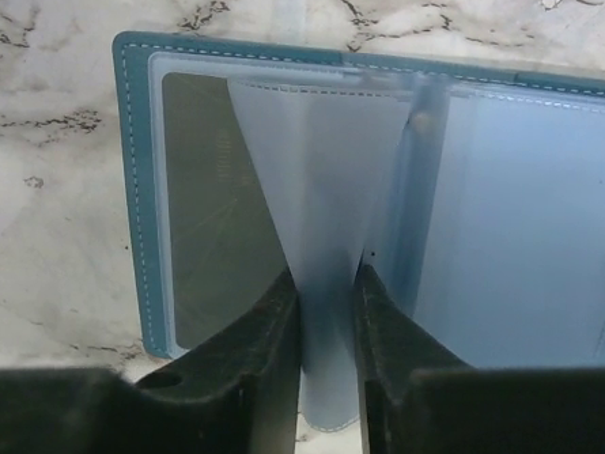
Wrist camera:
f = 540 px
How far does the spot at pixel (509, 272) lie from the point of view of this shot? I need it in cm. Roughly 13.7 cm.
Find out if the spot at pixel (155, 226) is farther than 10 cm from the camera Yes.
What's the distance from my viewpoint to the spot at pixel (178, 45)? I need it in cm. Roughly 14.0 cm.
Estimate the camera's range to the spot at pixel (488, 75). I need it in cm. Roughly 12.3 cm.
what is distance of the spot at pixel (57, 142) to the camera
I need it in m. Roughly 0.161 m.
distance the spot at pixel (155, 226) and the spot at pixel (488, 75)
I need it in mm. Roughly 104 mm.
